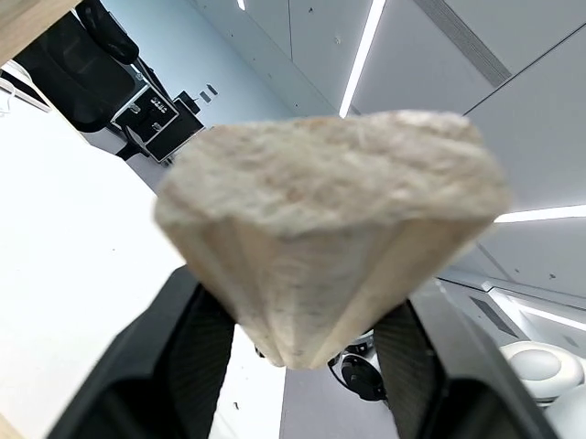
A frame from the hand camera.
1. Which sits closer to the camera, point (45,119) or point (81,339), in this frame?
point (81,339)
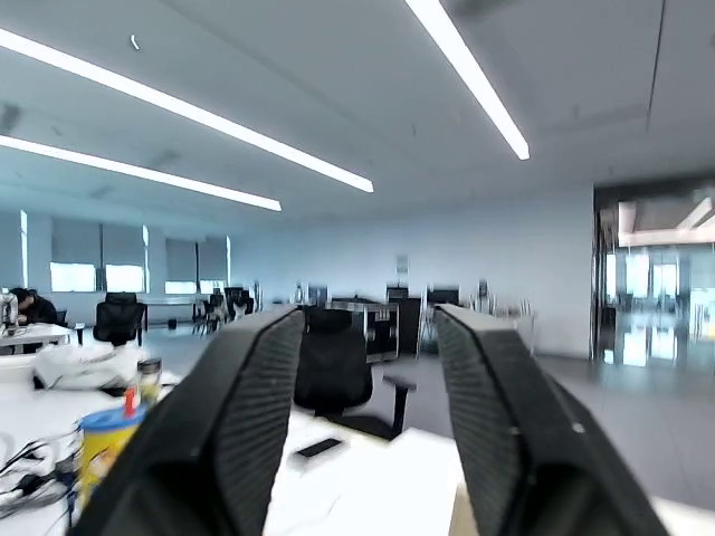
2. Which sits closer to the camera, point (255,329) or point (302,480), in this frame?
point (255,329)
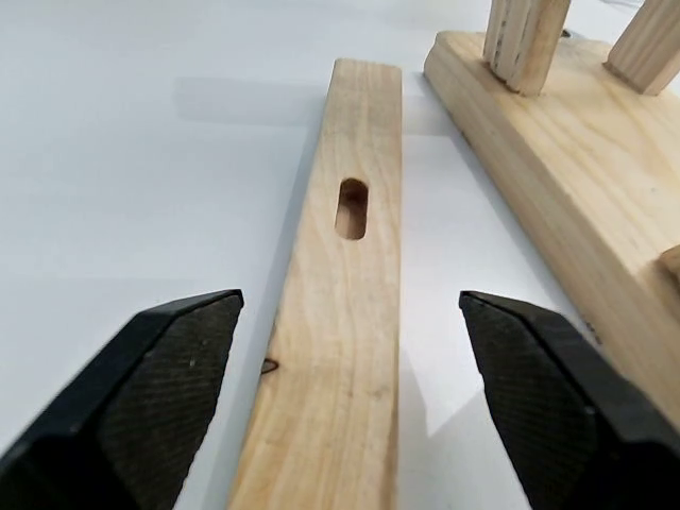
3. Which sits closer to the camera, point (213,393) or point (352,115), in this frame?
point (213,393)
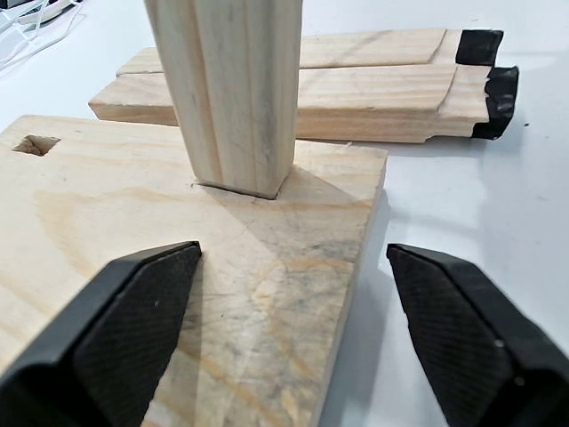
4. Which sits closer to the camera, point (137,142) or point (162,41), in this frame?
point (162,41)
